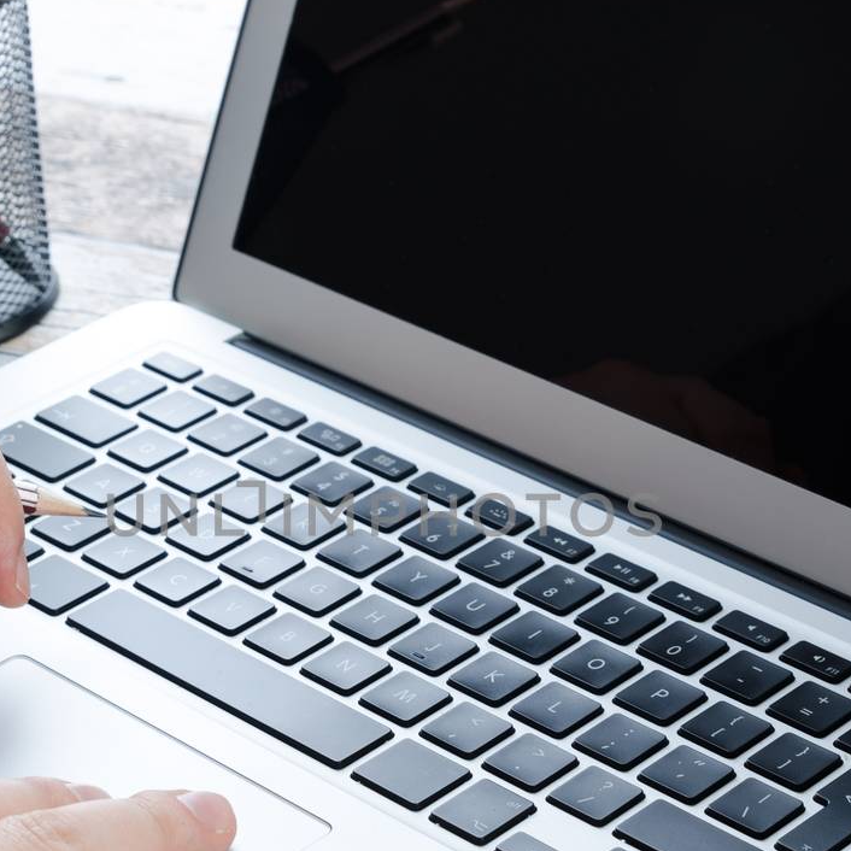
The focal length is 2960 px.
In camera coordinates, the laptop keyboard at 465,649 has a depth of 27.5 inches.
